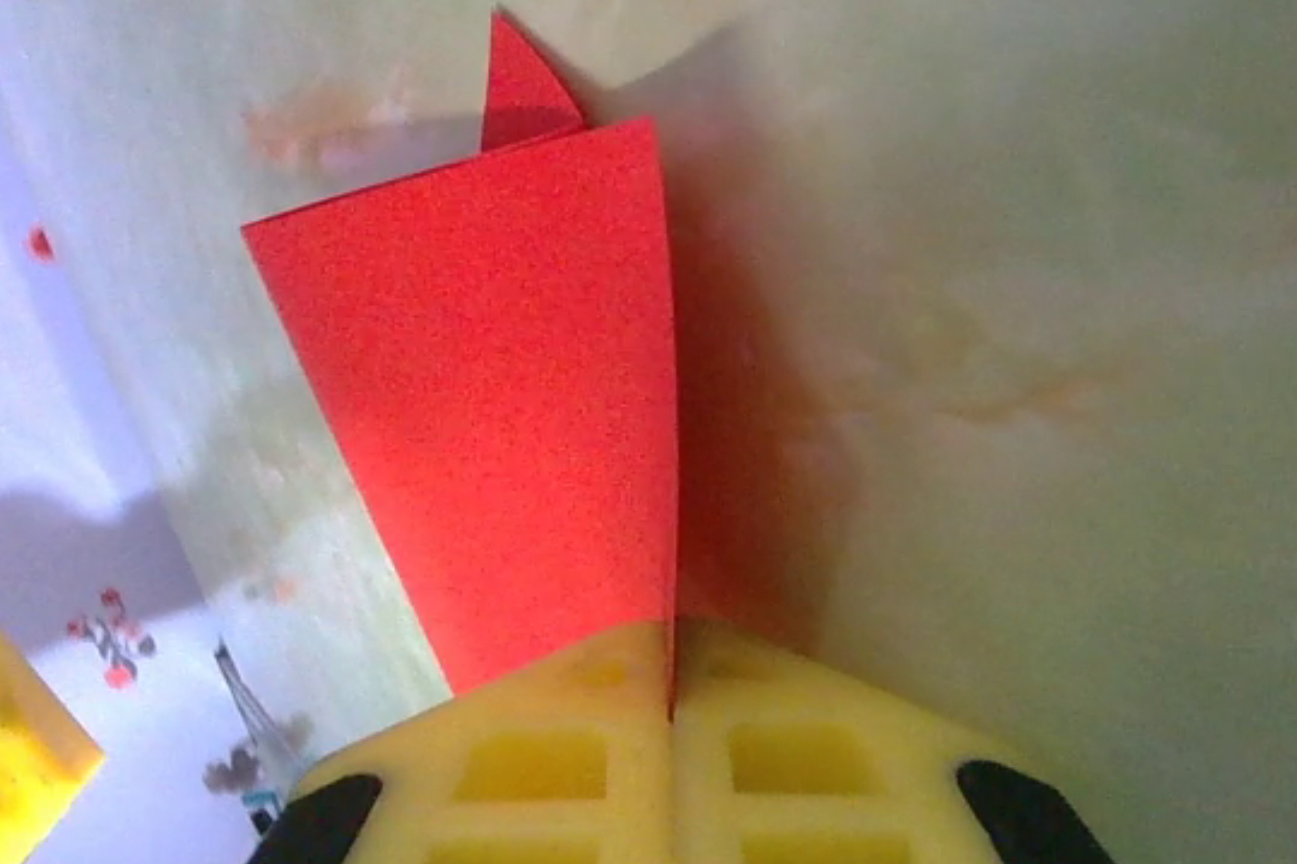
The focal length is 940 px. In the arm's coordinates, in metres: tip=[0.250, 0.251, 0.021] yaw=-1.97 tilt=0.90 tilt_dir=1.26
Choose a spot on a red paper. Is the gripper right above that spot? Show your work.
Red paper: pixel (477, 309)
Going straight down, the gripper lands at: (735, 621)
Gap right in the image ≈ -0.033 m
Gap up in the image ≈ 0.026 m
Image right, in the arm's axes = (cos(yaw), sin(yaw)) = (cos(-1.97), sin(-1.97)) = (-0.389, -0.921)
Image up, in the arm's axes = (-sin(yaw), cos(yaw)) = (0.921, -0.389)
Move = gap right × image right + gap up × image up = -0.033 × (-0.389, -0.921) + 0.026 × (0.921, -0.389) = (0.037, 0.020) m
Target = tip + move = (0.250, 0.251) + (0.037, 0.020) = (0.287, 0.271) m
Distance to move = √(0.037² + 0.020²) = 0.042 m
Lined up (within 0.02 m)? 0.042 ≥ 0.02, so no
